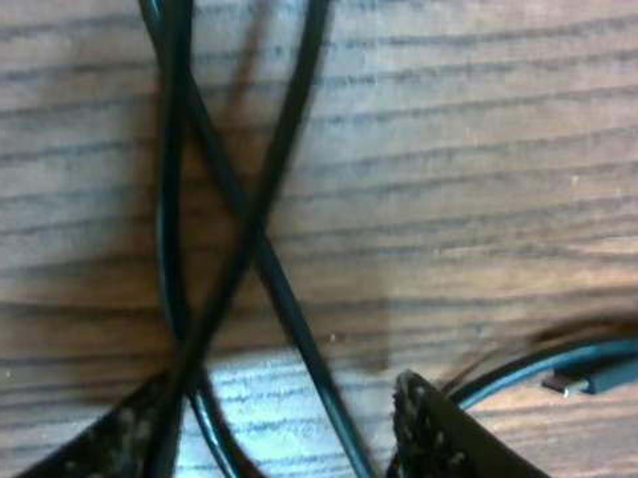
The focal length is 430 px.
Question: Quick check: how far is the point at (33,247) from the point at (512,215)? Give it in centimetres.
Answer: Around 10.3 centimetres

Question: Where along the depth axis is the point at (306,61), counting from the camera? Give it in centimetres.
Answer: Around 8.4 centimetres

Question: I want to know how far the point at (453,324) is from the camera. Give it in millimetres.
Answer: Around 107 millimetres

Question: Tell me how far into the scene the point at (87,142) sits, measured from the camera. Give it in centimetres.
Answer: Around 7.8 centimetres

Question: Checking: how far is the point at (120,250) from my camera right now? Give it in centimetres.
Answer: Around 8.5 centimetres

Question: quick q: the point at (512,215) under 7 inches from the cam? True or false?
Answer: True

